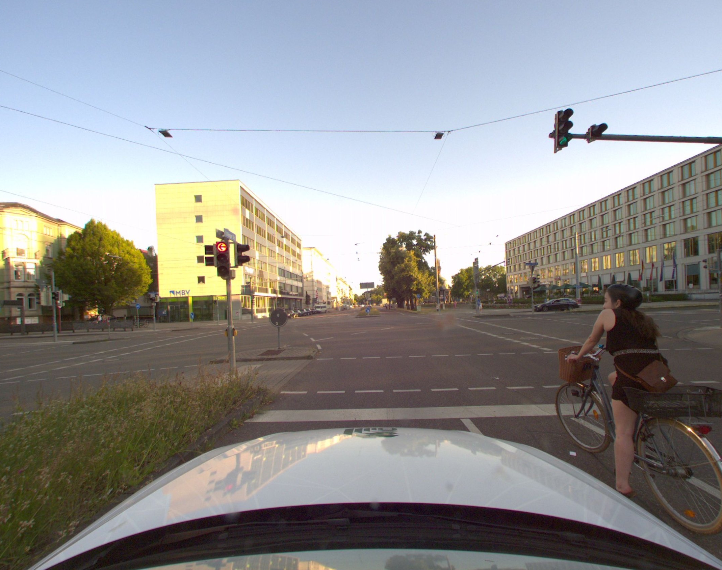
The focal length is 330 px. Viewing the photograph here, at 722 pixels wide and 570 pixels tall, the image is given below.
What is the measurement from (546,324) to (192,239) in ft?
175

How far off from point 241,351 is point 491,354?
27.4 feet

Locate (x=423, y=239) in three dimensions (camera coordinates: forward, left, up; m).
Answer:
(68.07, -13.11, 9.10)

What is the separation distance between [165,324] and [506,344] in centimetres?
4720

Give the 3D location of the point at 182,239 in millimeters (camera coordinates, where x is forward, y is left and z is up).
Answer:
(54661, 29165, 7324)

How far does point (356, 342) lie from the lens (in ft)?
45.2

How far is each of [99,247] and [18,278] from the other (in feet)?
53.0

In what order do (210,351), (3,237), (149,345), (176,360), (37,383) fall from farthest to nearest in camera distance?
(3,237)
(149,345)
(210,351)
(176,360)
(37,383)

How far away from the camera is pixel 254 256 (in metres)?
61.1

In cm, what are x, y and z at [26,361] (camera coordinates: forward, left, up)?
(1371, 1389, -316)

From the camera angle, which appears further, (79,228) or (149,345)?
(79,228)

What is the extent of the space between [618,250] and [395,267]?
4748cm

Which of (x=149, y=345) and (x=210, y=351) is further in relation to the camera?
(x=149, y=345)

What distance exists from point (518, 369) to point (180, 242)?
5828 centimetres

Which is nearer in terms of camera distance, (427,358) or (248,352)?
(427,358)

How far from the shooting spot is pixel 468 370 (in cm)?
741

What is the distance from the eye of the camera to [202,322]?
1869 inches

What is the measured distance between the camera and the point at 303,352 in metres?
10.6

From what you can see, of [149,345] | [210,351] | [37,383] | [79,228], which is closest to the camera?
[37,383]

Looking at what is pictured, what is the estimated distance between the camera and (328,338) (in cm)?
1560

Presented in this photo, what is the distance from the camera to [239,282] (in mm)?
53800

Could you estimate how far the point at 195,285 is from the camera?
54064mm

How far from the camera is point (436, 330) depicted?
17.7m
